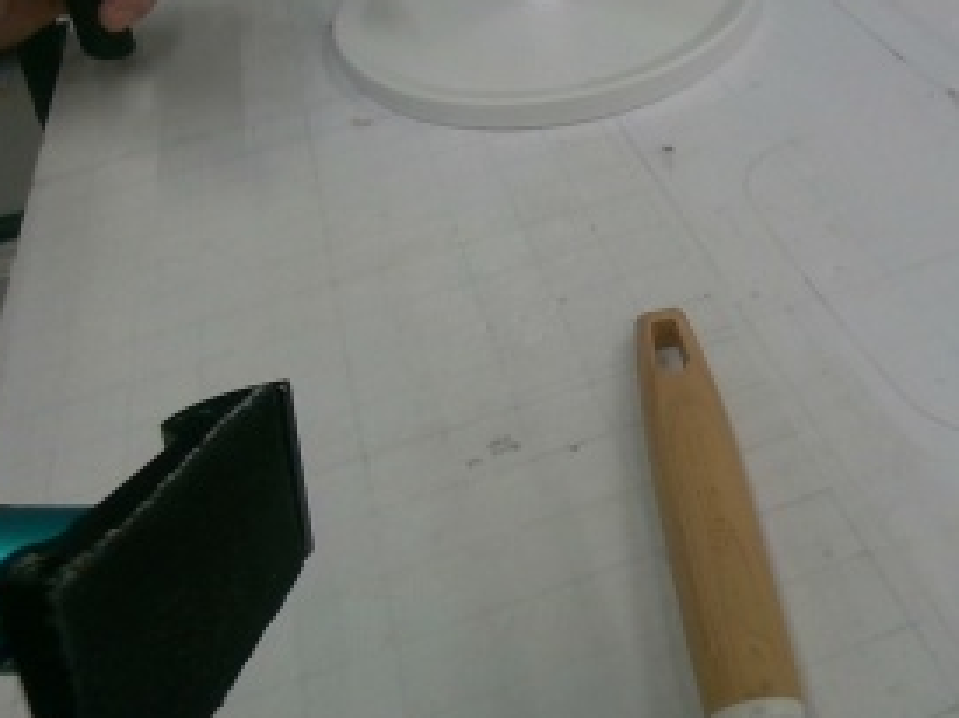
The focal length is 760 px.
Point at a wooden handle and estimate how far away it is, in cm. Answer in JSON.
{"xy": [705, 502], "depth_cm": 18.0}
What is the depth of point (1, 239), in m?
1.353
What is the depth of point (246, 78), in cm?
37.1
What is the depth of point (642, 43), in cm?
33.2
